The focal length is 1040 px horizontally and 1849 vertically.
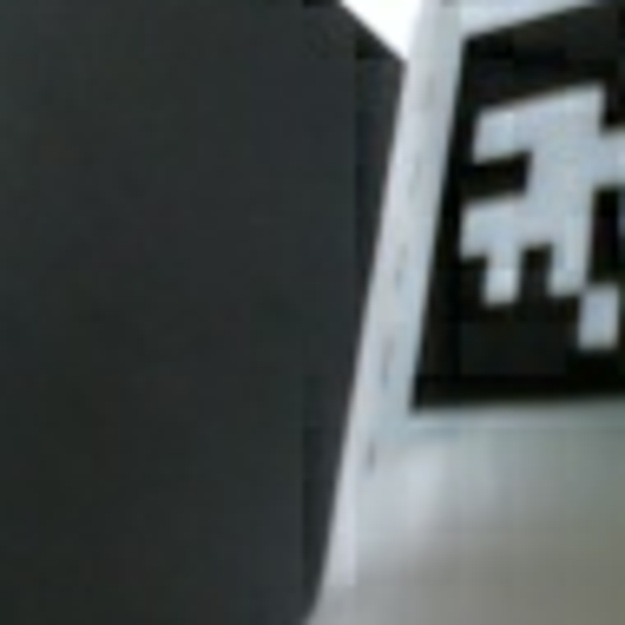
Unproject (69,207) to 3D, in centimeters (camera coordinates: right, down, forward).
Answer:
(-5.7, -1.4, 26.2)

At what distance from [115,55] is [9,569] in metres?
0.13

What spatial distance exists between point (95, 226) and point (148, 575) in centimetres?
7.8

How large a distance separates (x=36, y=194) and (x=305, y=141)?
0.07 m

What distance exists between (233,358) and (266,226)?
2.9cm

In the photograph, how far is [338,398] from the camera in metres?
0.27

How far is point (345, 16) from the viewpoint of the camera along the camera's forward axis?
0.22 metres

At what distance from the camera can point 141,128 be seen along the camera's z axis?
0.25 m

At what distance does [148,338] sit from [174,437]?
0.02 metres

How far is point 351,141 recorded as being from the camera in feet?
0.76

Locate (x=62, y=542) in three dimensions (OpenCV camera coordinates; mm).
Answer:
(-72, 38, 320)

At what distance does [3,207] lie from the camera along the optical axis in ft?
0.88

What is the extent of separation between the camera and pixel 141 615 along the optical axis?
32.8cm

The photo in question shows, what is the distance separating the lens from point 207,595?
316 mm

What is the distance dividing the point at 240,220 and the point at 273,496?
0.187 feet

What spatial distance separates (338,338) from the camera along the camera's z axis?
0.849 ft

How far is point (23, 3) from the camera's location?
0.24m

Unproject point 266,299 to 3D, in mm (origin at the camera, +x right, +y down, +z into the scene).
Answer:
(-11, -2, 259)
